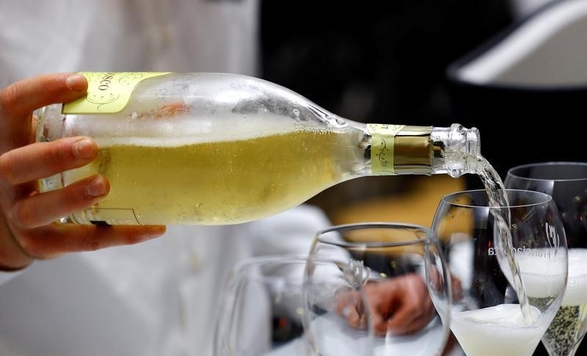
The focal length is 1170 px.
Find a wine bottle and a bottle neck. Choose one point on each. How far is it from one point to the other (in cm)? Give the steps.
Wine bottle: pixel (227, 149), depth ≈ 80.3 cm
Bottle neck: pixel (423, 149), depth ≈ 76.1 cm
Gap across the image ≈ 12.9 cm
Depth gap = 80.3 − 76.1 = 4.2 cm
Total distance = √(gap across the image² + depth gap²) = √(12.9² + 4.2²) = 13.6 cm
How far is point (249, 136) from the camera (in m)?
0.81
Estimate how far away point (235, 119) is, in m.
0.81
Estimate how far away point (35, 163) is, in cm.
77.3
